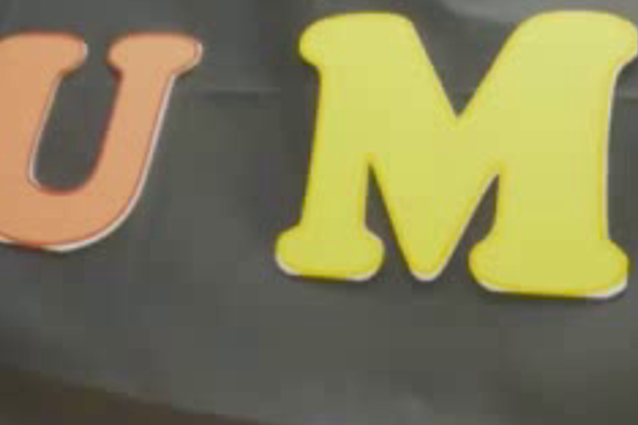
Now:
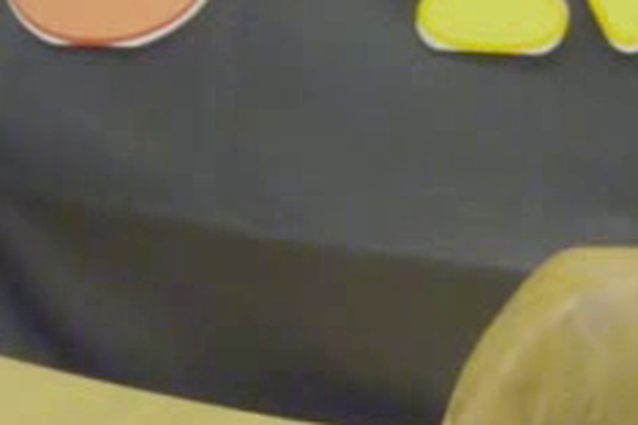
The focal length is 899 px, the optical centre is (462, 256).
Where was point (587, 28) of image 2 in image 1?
[396, 262]
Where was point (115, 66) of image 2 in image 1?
[46, 264]
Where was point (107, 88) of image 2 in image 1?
[38, 280]
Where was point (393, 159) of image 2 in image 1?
[247, 350]
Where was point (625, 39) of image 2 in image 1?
[423, 270]
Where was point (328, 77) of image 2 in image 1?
[208, 287]
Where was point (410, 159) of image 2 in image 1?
[259, 351]
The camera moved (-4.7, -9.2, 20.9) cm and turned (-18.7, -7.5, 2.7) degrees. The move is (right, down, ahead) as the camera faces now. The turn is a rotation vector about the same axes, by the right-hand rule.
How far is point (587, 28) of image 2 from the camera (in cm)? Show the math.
Match in image 1: (396, 262)
Lens distortion: too large to triangulate
Depth by eye ~ 59.8 cm
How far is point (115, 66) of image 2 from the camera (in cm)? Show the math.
Match in image 1: (46, 264)
Lens distortion: too large to triangulate
Depth by eye ~ 73.8 cm
